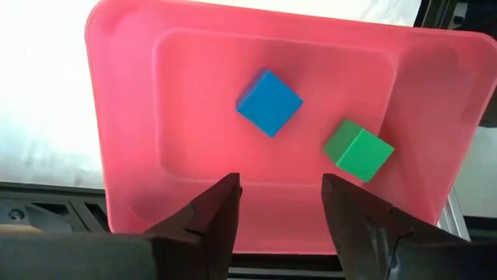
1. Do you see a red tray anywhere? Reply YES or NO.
YES
